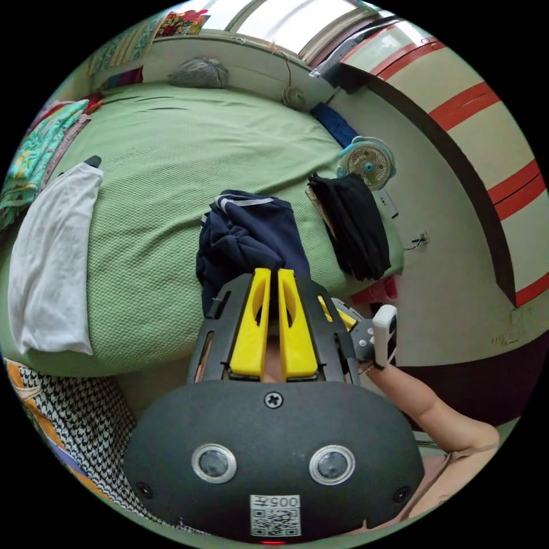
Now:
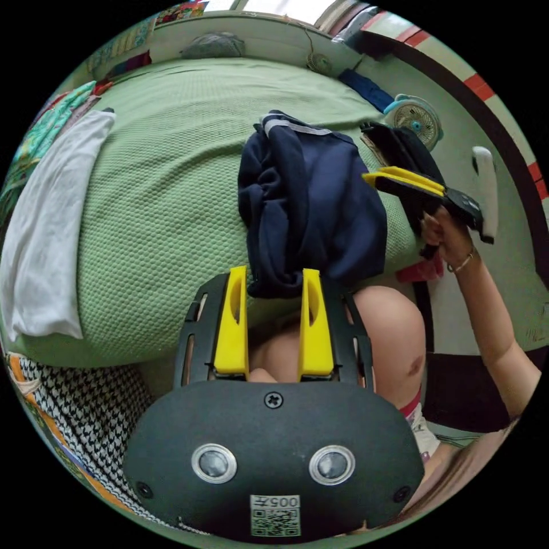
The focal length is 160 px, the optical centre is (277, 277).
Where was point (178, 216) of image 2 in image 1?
[157, 277]
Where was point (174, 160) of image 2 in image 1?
[152, 232]
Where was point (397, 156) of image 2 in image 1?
[332, 210]
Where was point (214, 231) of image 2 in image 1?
[181, 288]
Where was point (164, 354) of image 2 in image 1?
[149, 366]
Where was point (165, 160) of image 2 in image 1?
[145, 230]
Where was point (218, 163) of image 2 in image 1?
[182, 235]
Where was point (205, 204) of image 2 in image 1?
[174, 269]
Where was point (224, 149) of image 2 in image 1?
[187, 223]
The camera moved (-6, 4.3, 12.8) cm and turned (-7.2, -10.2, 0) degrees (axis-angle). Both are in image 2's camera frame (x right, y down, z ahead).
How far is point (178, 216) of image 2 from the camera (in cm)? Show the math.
Match in image 1: (157, 277)
Lens distortion: too large to triangulate
Estimated depth ~ 17.7 cm
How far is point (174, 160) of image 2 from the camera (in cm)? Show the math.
Match in image 1: (152, 232)
Lens distortion: too large to triangulate
Estimated depth ~ 17.5 cm
